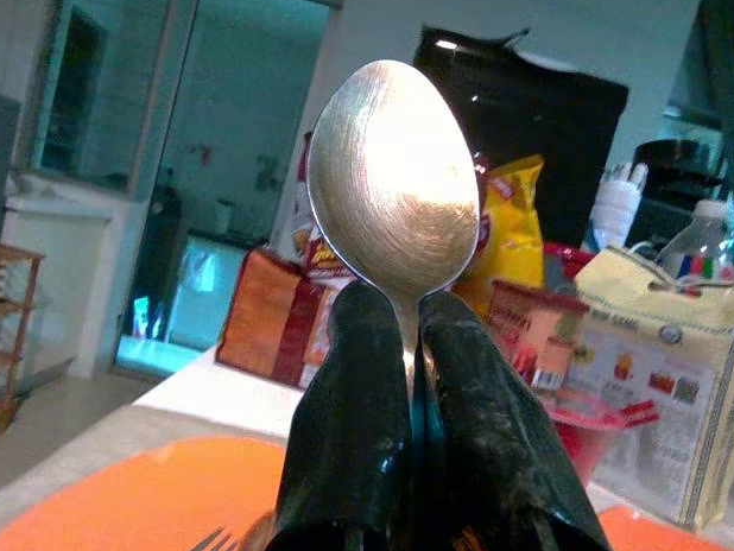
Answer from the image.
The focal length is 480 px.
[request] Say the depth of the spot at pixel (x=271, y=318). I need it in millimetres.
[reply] I'd say 503 mm.
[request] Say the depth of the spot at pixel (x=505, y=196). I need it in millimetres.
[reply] I'd say 508 mm.
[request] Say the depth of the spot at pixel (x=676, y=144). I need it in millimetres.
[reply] I'd say 991 mm.
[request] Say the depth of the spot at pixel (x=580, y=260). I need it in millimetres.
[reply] I'd say 541 mm.
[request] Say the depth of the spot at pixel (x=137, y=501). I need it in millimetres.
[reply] I'd say 248 mm.
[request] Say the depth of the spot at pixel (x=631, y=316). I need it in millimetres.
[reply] I'd say 443 mm.
